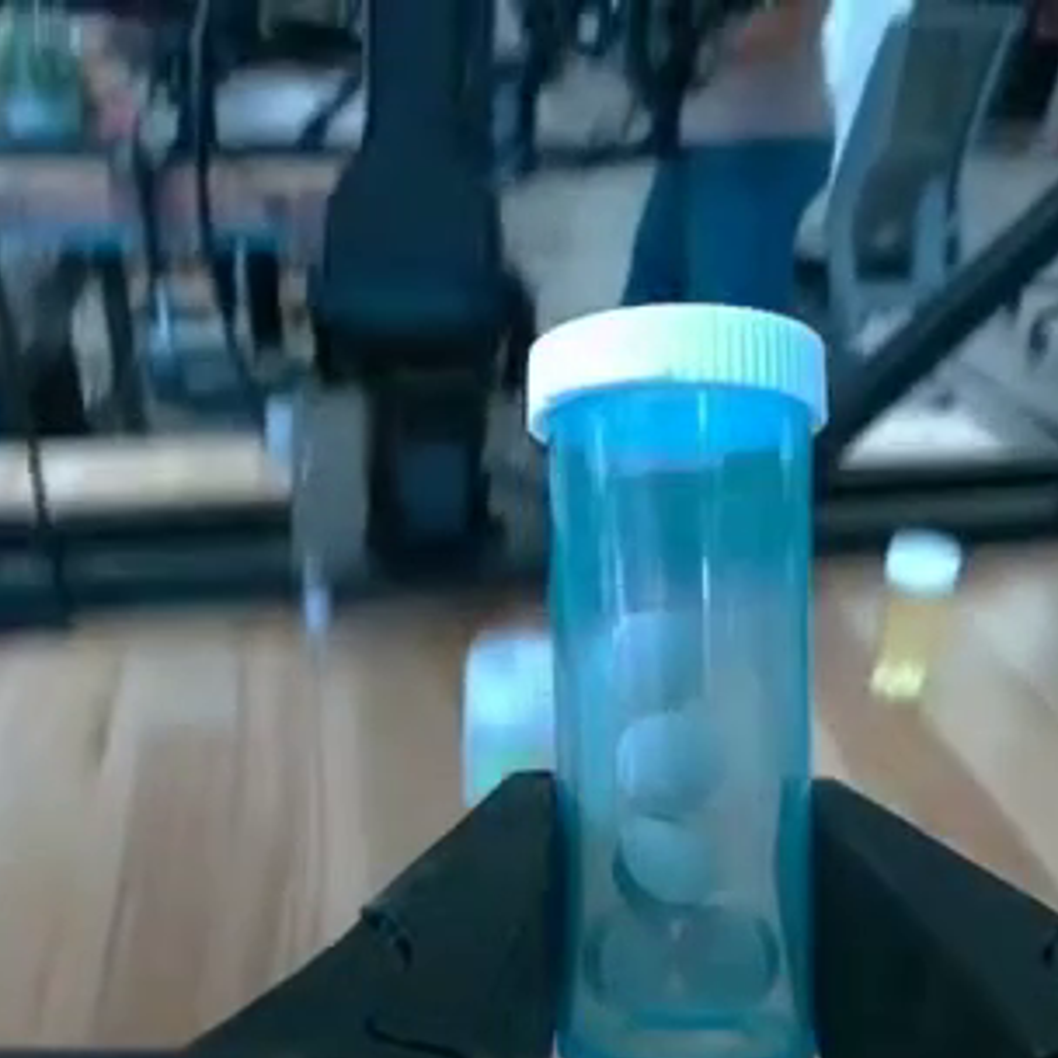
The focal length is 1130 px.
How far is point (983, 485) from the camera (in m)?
0.584
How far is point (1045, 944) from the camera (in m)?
0.072
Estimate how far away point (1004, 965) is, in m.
0.069
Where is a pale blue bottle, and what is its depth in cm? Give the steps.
Pixel: (676, 697)
Edges: (555, 697), (809, 697)
Size in the image = 809 - 555 = 254 px
Actual size ≈ 2.1 cm
Distance from the camera = focal length · actual size / size in the image = 1130 · 2.1 / 254 = 9.3 cm
